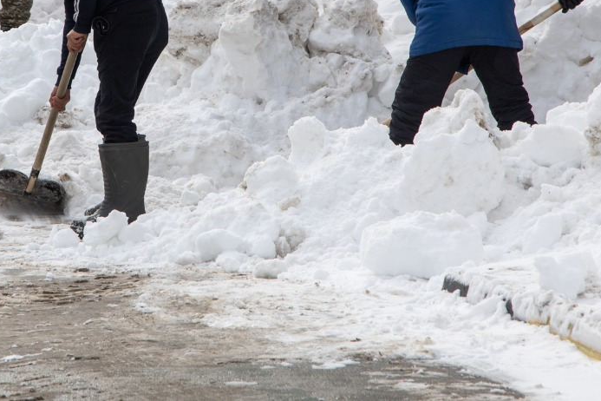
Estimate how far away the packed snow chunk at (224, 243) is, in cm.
1155.5
